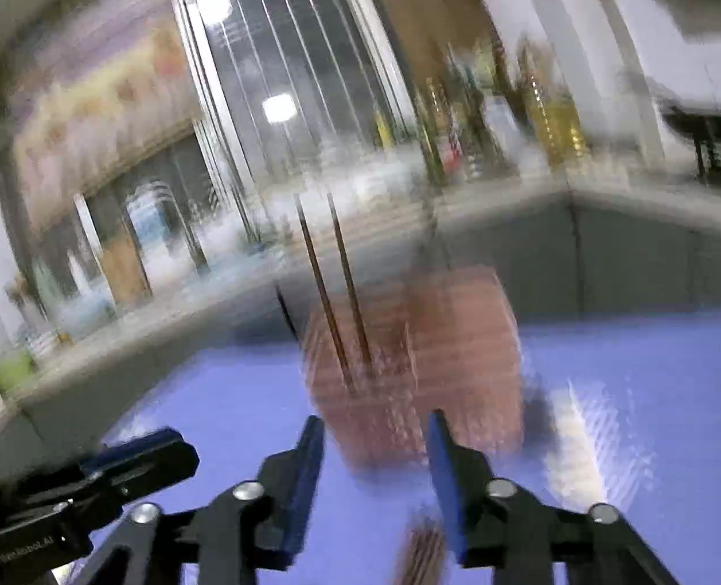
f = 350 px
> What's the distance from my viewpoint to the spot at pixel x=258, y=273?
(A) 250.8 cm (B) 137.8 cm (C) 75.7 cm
(C) 75.7 cm
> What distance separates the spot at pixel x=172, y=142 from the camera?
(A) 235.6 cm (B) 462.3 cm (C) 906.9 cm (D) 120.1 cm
(D) 120.1 cm
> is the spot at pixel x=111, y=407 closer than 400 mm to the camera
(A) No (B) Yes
(A) No
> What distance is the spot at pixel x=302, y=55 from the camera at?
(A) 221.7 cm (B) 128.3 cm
(B) 128.3 cm
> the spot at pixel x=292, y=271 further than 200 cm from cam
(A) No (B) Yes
(A) No
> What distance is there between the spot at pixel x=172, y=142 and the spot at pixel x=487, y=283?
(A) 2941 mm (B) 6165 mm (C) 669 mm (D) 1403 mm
(D) 1403 mm
